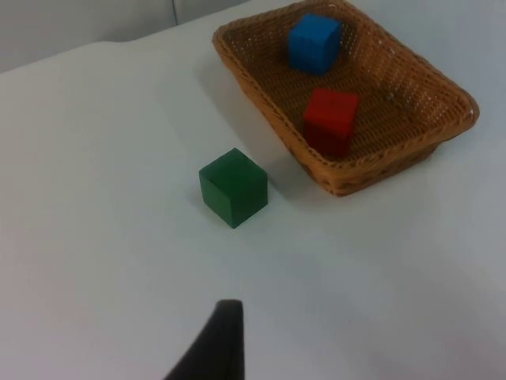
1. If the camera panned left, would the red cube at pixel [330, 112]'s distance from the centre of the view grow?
yes
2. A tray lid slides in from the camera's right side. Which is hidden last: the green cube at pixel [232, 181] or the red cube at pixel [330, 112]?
the green cube
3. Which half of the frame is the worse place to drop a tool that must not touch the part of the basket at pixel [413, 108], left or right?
right
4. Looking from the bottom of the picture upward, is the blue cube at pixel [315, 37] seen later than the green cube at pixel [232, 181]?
yes
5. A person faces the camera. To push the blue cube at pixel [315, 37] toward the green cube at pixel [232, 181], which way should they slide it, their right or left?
right
